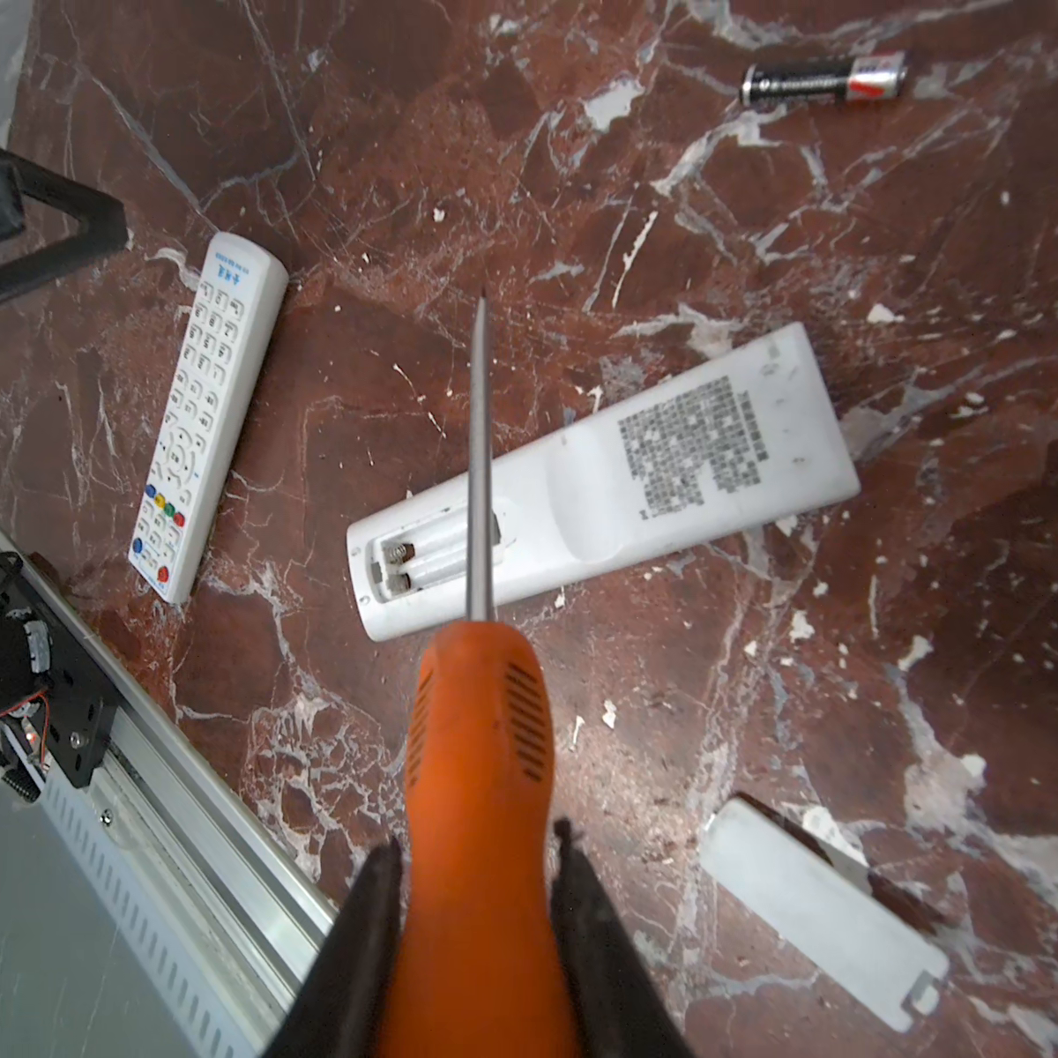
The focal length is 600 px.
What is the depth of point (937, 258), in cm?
16.5
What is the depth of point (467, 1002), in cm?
6.3
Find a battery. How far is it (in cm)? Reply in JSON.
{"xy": [870, 78], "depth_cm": 16.7}
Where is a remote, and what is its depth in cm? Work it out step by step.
Location: (241, 288)
Edge pixels: (150, 583), (254, 244)
Span in pixels = sqrt((254 - 150)^2 + (583 - 244)^2) = 355 px
Actual span ≈ 18.1 cm
Distance = focal length * actual span / span in pixels = 600 * 18.1 / 355 = 30.6 cm
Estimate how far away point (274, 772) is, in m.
0.301
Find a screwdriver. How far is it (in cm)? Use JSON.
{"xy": [476, 997], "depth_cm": 6.3}
